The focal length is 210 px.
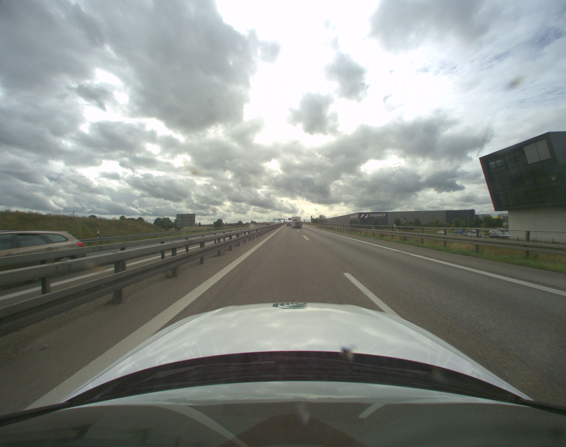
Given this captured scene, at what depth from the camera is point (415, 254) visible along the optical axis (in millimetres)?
9627

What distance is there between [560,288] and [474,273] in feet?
5.03

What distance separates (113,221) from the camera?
40.4m

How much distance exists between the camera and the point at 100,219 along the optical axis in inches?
1499

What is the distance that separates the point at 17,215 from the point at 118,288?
3718 centimetres

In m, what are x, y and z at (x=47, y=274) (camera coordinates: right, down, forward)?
(-3.27, 0.71, 2.89)

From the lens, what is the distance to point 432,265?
23.4 ft

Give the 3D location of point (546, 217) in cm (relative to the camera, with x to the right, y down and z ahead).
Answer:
(6382, -115, 5202)

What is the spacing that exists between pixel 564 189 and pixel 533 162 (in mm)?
8641

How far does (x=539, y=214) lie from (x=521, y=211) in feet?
15.0

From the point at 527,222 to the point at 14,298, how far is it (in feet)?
285

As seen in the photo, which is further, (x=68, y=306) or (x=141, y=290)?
(x=141, y=290)

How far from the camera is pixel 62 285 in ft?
18.2

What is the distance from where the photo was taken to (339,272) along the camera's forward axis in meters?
6.28

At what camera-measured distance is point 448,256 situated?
29.6ft

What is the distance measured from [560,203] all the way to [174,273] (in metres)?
75.7

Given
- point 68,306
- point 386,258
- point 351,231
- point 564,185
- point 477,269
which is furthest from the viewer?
point 564,185

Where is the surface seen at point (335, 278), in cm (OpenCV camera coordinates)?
(130, 149, 569)

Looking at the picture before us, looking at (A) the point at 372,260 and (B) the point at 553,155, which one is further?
(B) the point at 553,155

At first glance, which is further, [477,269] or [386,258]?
[386,258]

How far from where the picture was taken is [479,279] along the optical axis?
17.7 feet

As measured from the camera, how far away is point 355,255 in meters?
9.50

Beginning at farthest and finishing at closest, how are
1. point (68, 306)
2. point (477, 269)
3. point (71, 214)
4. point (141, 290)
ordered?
point (71, 214)
point (477, 269)
point (141, 290)
point (68, 306)
